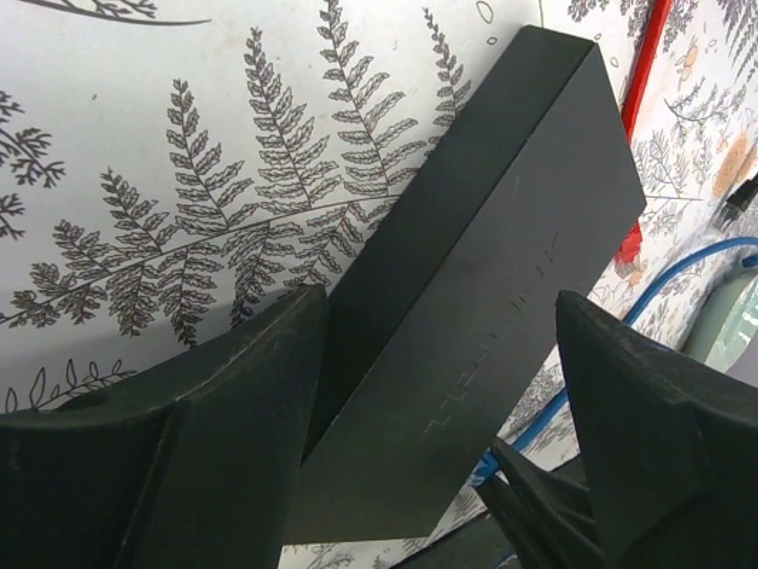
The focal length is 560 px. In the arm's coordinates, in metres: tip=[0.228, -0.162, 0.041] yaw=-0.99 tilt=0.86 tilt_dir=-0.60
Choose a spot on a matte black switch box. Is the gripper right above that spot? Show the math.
Matte black switch box: at (519, 209)
Going straight down, the gripper lands at: (437, 299)
Error right in the picture ≈ 0.032 m
Error up in the picture ≈ 0.015 m
Picture right, in the arm's axes = (cos(yaw), sin(yaw)) = (cos(-0.99), sin(-0.99)) = (0.549, -0.836)
Picture up, in the arm's axes = (-sin(yaw), cos(yaw)) = (0.836, 0.549)
Move = error right × picture right + error up × picture up = 0.032 × (0.549, -0.836) + 0.015 × (0.836, 0.549) = (0.030, -0.019) m
Goal = tip + move = (0.228, -0.162) + (0.030, -0.019) = (0.258, -0.181) m
Length of the move = √(0.030² + (-0.019)²) = 0.036 m
Lined up (within 0.02 m)? 0.036 ≥ 0.02, so no
